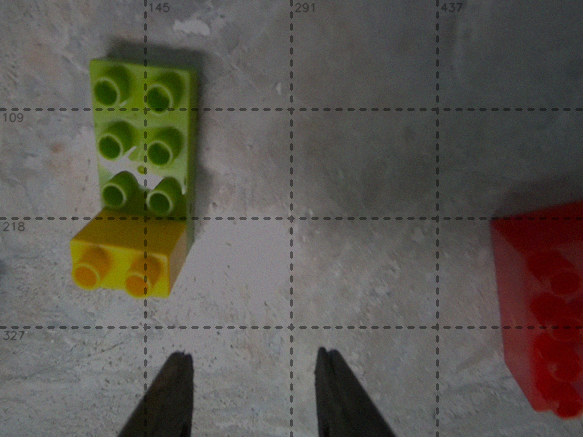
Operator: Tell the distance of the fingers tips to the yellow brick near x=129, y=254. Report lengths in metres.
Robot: Around 0.047 metres, I'd say.
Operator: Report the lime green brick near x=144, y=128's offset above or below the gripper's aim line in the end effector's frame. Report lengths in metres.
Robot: Move 0.052 metres up.
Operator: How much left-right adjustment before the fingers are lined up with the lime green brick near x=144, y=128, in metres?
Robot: My estimate is 0.033 metres left.
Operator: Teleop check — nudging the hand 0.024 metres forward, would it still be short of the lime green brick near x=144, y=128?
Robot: Yep.
